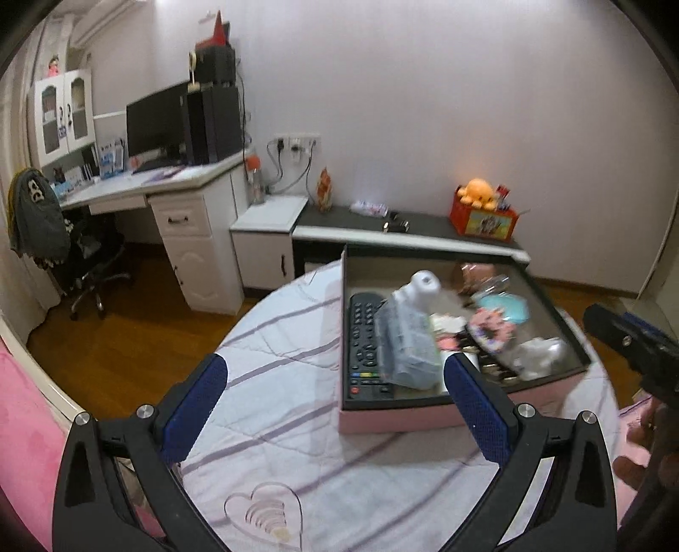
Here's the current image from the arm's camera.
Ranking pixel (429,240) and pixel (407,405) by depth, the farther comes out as pixel (429,240).
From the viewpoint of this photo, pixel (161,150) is forty-seven inches away.
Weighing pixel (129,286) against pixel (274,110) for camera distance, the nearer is pixel (274,110).
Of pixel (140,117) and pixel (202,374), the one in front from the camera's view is pixel (202,374).
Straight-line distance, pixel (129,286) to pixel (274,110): fifty-nine inches.
